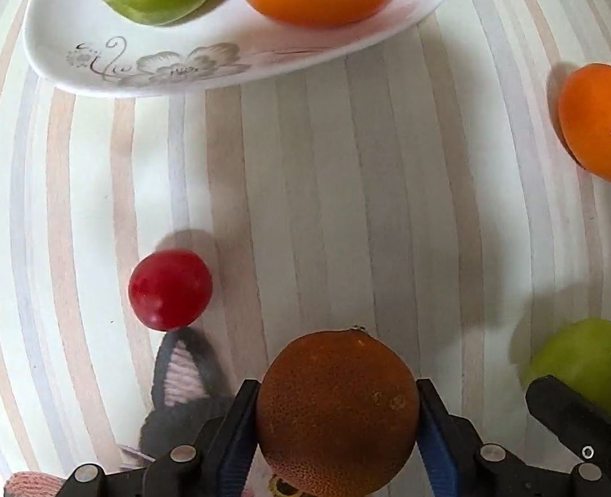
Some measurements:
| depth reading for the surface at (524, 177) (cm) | 14.2 |
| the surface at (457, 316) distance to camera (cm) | 13.9 |
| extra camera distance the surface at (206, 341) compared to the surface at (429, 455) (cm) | 5.8 |
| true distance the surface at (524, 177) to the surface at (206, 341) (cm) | 16.4 |
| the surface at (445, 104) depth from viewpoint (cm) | 14.0 |
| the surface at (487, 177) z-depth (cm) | 14.1 |
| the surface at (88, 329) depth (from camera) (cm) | 13.1 |
